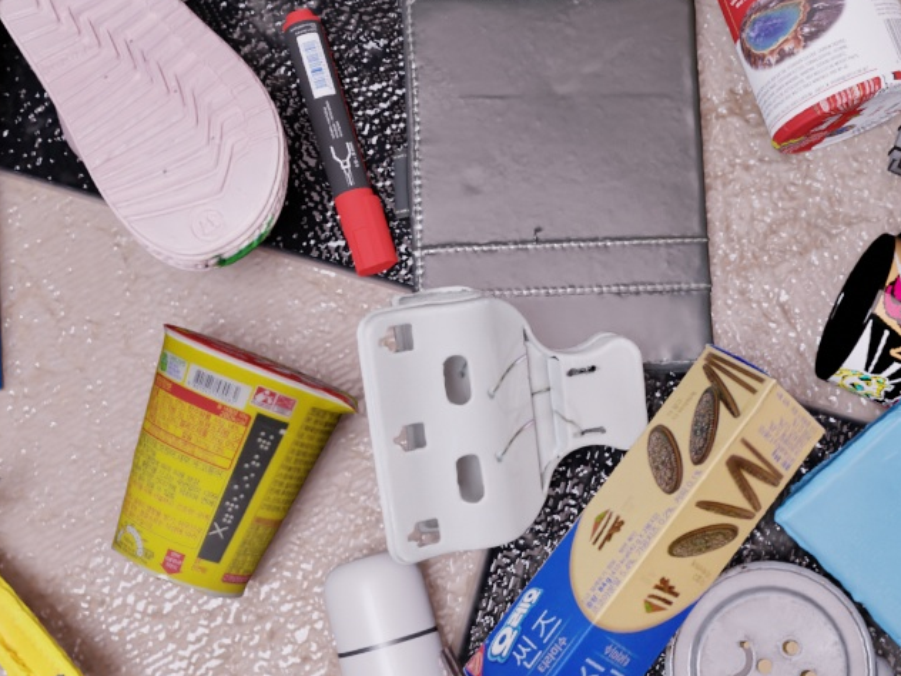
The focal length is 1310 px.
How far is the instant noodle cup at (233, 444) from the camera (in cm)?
64.0
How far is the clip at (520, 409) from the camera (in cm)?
65.7
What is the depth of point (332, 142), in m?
0.684
